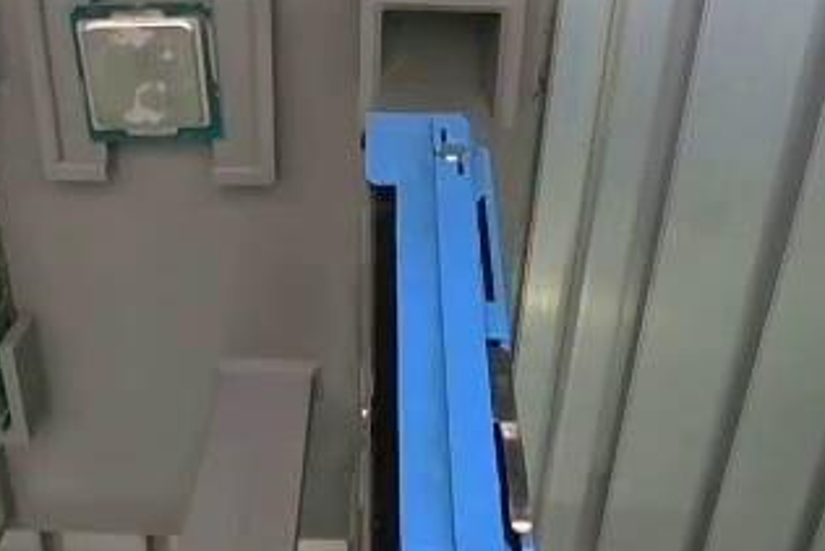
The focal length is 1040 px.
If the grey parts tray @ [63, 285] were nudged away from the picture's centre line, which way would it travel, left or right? left
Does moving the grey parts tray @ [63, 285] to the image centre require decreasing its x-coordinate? no
